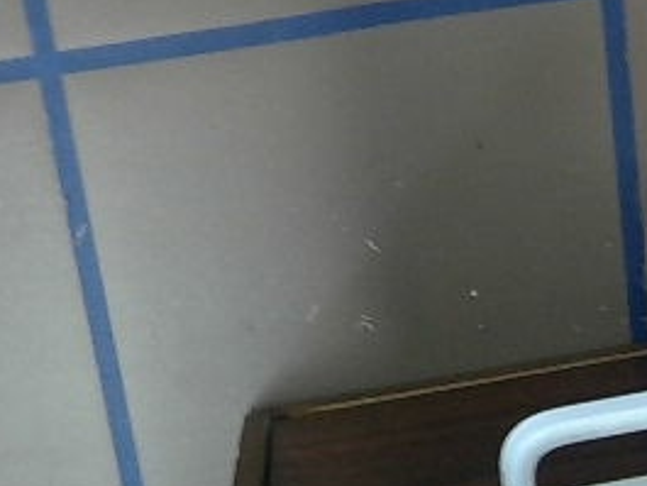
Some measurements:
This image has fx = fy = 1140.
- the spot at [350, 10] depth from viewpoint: 48.2 cm
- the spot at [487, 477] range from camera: 40.0 cm
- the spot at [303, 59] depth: 48.6 cm
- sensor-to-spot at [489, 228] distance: 50.0 cm
